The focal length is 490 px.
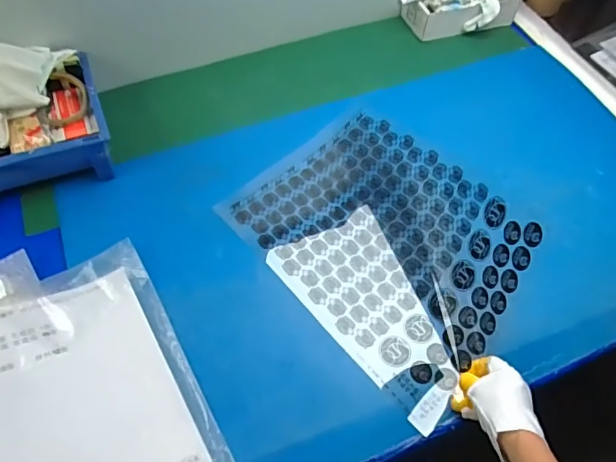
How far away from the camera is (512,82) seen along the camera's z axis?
0.912 meters

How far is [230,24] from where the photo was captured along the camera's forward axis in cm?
112.7

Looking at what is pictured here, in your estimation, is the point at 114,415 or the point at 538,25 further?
the point at 538,25

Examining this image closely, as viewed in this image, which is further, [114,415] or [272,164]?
[272,164]

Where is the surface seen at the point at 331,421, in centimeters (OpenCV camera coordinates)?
(2.8, 22.5, 58.1)

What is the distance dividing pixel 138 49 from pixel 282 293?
65.0cm

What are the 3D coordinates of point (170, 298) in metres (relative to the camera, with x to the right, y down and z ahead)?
(-0.183, 0.090, 0.655)

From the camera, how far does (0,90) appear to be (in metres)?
0.700

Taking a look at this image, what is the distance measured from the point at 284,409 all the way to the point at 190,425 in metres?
0.110

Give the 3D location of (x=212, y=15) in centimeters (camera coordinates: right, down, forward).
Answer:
(-21.2, -48.1, 109.8)

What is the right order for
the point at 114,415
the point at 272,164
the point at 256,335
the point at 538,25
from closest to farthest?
the point at 114,415
the point at 256,335
the point at 272,164
the point at 538,25

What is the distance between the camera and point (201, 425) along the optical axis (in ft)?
1.872

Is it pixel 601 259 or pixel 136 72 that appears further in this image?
pixel 136 72

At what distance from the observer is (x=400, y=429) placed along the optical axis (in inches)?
22.61

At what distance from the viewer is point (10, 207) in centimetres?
73.3

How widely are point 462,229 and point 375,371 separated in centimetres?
21.5

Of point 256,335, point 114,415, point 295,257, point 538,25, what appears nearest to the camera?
point 114,415

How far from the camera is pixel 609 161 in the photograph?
81.3 centimetres

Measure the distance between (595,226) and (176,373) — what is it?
0.639 metres

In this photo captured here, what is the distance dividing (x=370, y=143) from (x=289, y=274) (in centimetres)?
25.6

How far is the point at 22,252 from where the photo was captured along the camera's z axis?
26.60 inches

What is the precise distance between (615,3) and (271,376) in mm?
1171

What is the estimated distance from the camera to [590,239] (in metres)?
0.731
